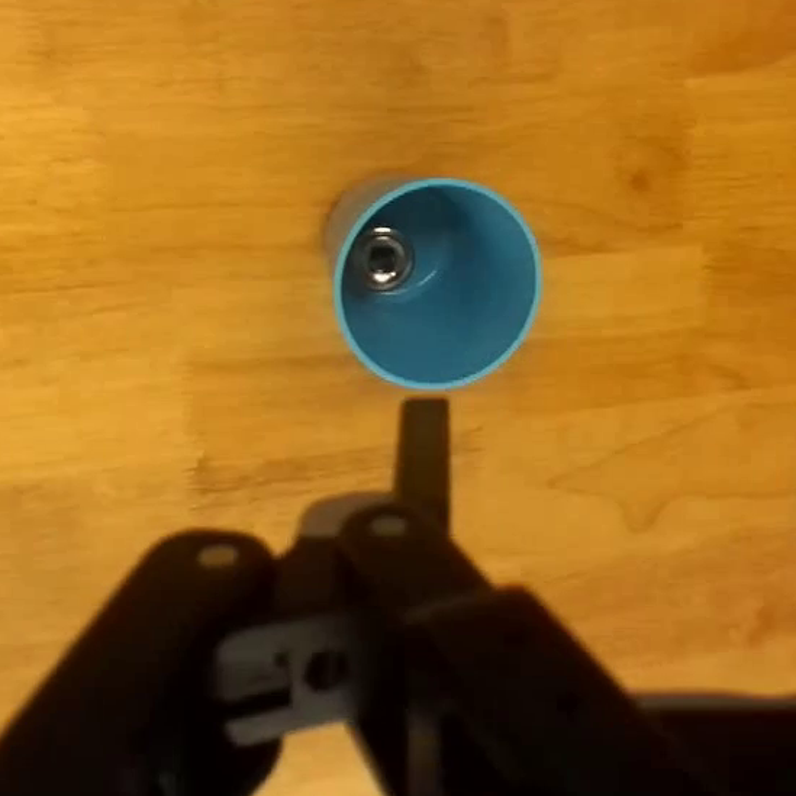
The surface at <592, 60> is 0 inches above the table.
